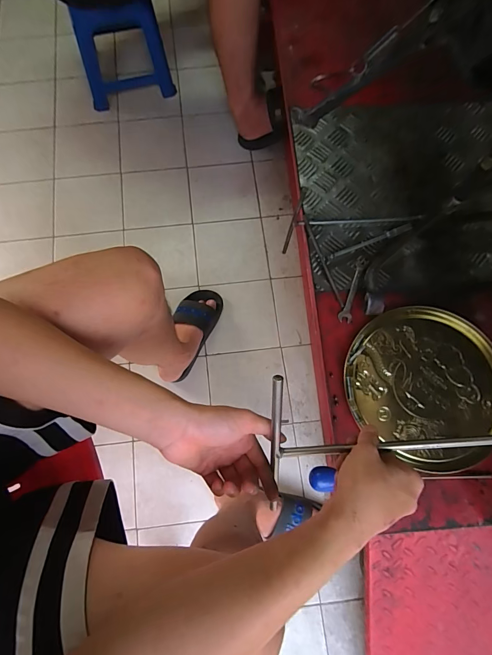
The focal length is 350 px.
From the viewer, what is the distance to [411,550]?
63.6cm

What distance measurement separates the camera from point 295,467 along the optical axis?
2.625 feet

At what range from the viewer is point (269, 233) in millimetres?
1046

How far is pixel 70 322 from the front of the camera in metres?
0.360

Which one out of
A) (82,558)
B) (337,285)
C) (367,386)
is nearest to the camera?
(82,558)

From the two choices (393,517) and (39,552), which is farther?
(39,552)

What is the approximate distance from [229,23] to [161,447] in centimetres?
101.5

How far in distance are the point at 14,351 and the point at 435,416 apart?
22.69 inches

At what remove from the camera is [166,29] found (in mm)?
1376

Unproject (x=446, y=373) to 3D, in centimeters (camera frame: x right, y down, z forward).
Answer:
(32.6, 8.0, 57.7)

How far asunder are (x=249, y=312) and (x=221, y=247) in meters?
0.214

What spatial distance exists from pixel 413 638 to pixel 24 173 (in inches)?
60.72

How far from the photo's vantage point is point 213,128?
1193 mm

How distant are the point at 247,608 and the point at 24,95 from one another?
62.19 inches

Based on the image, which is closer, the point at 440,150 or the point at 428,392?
the point at 428,392

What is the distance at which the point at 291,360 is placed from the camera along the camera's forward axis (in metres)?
0.913

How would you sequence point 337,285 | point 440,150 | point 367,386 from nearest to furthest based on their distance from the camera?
point 367,386 → point 337,285 → point 440,150

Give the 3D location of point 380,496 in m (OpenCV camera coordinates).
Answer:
(0.113, 0.144, 0.283)

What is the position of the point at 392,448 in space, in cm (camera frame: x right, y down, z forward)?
(15.4, 13.0, 36.2)

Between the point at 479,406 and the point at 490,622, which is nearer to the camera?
the point at 479,406

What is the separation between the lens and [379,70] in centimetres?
51.7

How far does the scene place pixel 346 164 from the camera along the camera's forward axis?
2.380 ft

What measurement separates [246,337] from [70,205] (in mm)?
648
